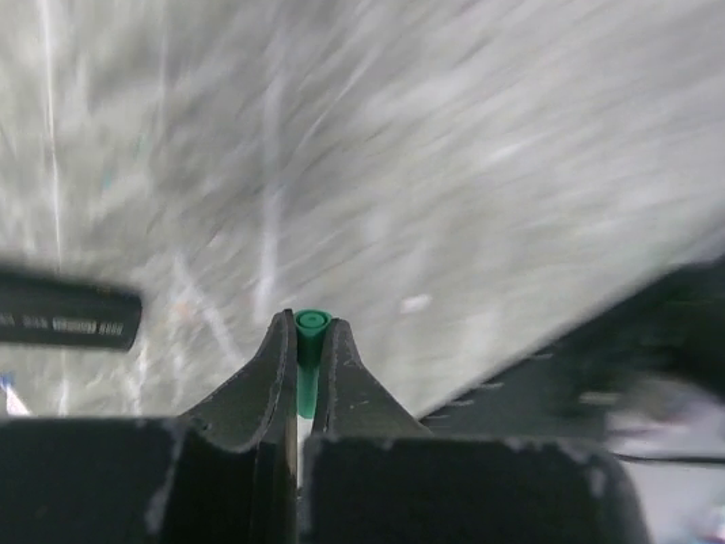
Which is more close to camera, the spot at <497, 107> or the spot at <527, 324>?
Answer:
the spot at <497, 107>
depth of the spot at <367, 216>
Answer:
approximately 24.0cm
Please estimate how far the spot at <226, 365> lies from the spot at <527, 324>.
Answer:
approximately 18.1cm
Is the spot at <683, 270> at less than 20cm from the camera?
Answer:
no
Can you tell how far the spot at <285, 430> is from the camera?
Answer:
approximately 7.6cm
